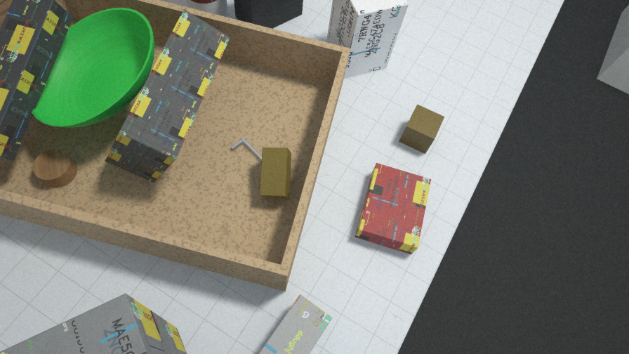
What depth does the camera see pixel (253, 149) at?
Approximately 56.8 centimetres.
What depth does the camera see the block at (275, 173) at?
Approximately 52.0 centimetres.
What depth does the camera see pixel (205, 237) at?
Approximately 51.9 centimetres.
What depth does the camera see the box at (366, 31) at?
Approximately 56.4 centimetres.
What depth does the camera see pixel (36, 69) at?
Approximately 48.9 centimetres.
What depth does the camera see pixel (161, 89) at?
Approximately 47.6 centimetres.
Estimate depth: pixel (319, 154).
Approximately 49.7 centimetres.
Estimate the distance that separates pixel (205, 237) and the block at (275, 173).
Approximately 11.0 centimetres.
